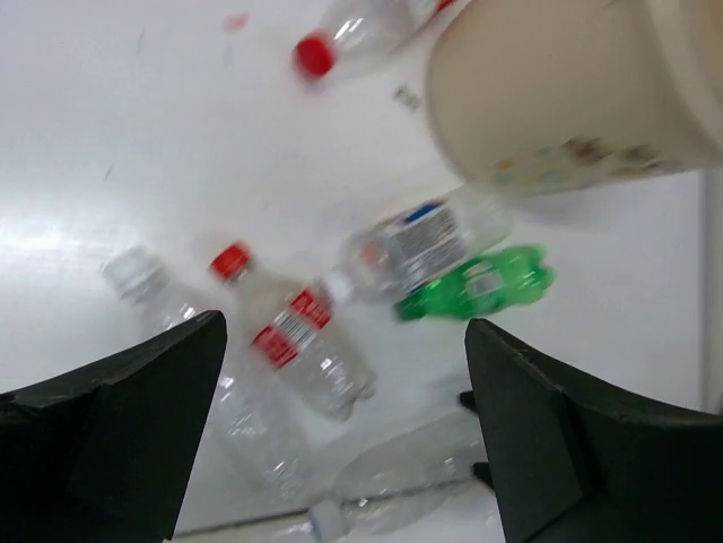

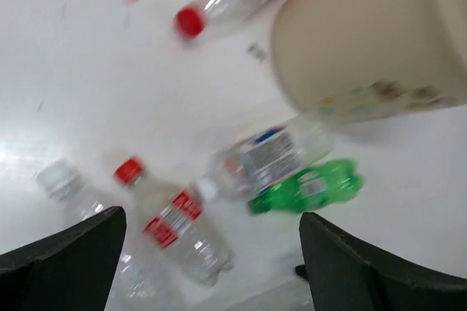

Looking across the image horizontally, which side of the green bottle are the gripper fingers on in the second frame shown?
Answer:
left
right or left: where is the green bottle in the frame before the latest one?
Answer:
right
